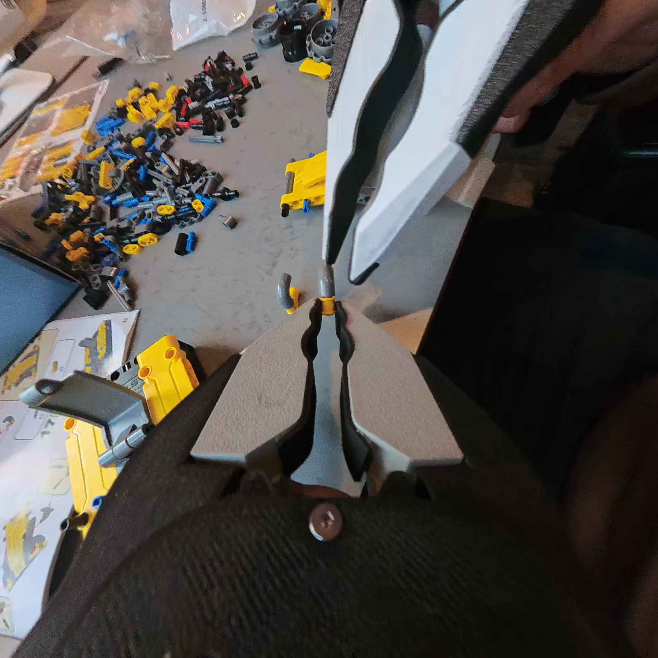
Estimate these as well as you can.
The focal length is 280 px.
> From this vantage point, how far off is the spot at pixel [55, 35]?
It's 18.8 in away.
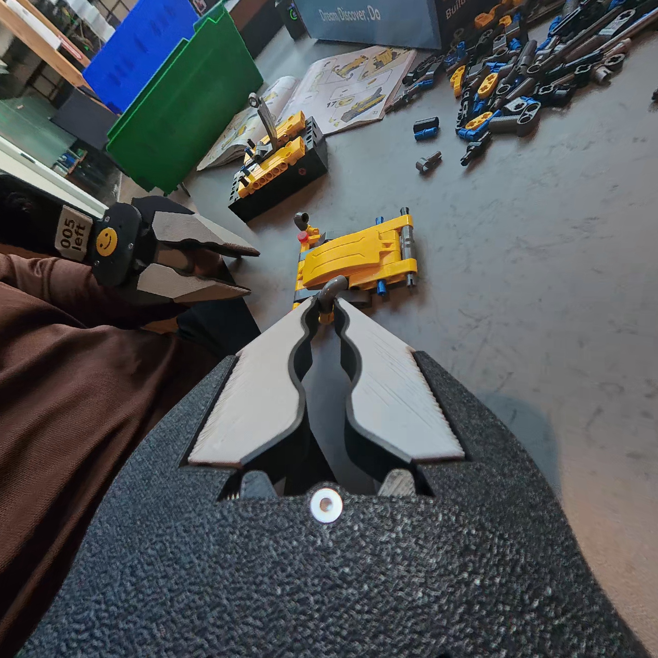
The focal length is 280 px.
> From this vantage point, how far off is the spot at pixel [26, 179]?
It's 131.2 in away.
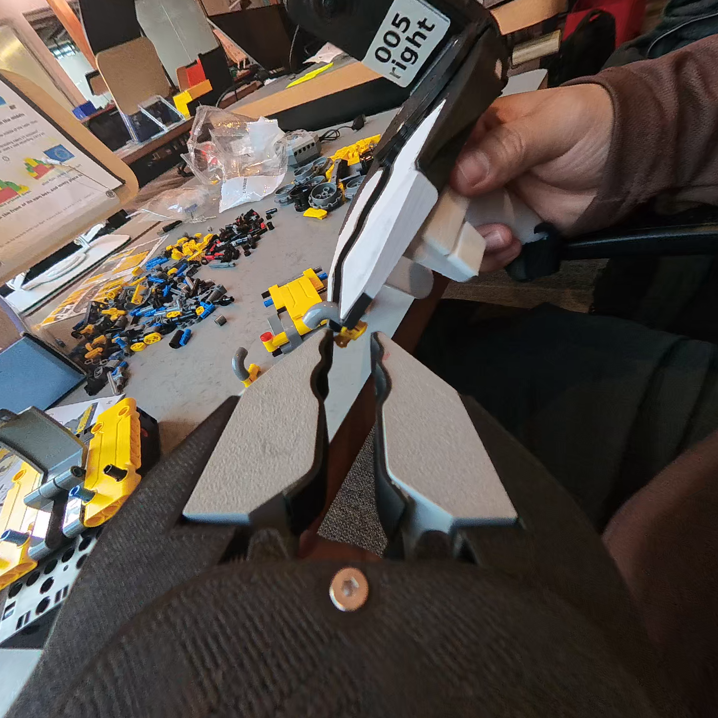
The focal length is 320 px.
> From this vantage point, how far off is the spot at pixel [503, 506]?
It's 2.6 in away.
